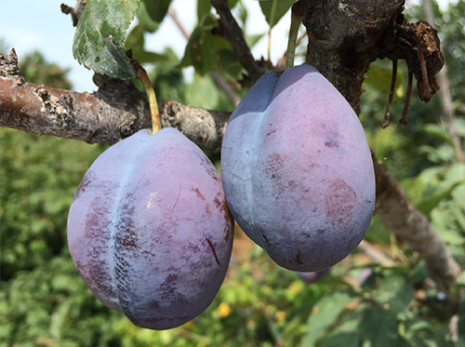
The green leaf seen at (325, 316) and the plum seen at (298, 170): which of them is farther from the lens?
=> The green leaf
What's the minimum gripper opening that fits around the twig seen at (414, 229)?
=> 0.5 in
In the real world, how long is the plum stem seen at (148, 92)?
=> 0.9 in
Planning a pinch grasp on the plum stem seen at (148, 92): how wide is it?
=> 0.1 in
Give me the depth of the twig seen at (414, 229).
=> 9.2 in
